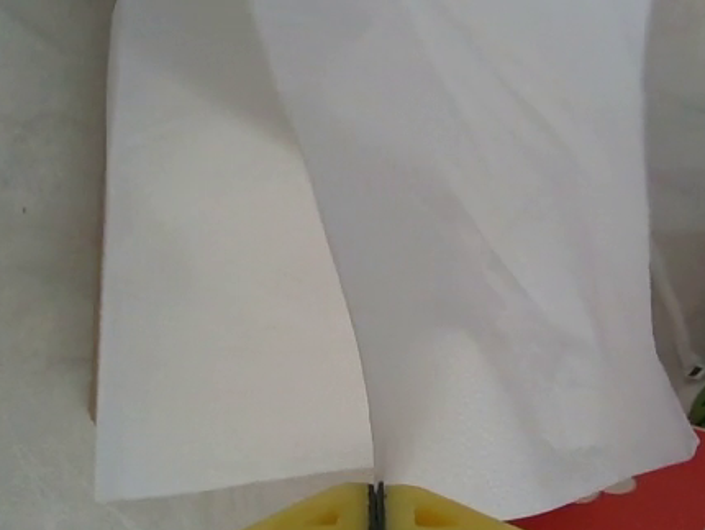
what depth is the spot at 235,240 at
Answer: It's roughly 0.242 m from the lens.
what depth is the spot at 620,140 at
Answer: It's roughly 0.280 m from the lens.
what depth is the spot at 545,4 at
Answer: It's roughly 0.259 m from the lens.
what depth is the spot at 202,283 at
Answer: It's roughly 0.238 m from the lens.
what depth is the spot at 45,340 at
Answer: It's roughly 0.216 m from the lens.
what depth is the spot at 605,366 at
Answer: It's roughly 0.272 m from the lens.
